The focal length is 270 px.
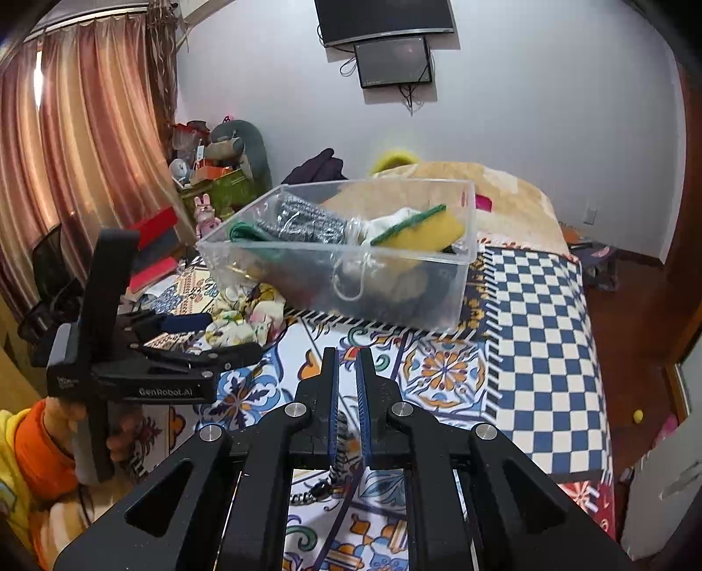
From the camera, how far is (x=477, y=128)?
1.160 m

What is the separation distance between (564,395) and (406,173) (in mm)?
792

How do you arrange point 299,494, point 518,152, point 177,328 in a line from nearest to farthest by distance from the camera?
point 299,494
point 177,328
point 518,152

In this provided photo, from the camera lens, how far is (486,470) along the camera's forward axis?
50 millimetres

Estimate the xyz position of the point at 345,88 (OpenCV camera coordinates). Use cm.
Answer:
(1.5, -118.2, 126.2)

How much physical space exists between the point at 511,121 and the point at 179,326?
165.3 centimetres

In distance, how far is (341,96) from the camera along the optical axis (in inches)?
51.23

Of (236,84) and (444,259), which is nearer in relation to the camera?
(444,259)

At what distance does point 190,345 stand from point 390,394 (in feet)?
0.776

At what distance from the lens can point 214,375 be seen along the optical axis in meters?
0.147

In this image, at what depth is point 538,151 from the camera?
1.075m

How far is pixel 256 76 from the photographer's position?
1.324 m

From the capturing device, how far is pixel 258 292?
0.801 feet

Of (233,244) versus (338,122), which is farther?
(338,122)

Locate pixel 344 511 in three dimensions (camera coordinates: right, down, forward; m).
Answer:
(0.001, 0.120, 0.113)

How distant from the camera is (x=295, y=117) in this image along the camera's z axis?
146.6 cm

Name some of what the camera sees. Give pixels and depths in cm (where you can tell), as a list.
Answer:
- beige blanket [504,193]: 65.1 cm
- yellow-green sponge [421,229]: 17.7 cm
- black-and-white braided cord [342,460]

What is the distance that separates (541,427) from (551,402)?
0.021 meters
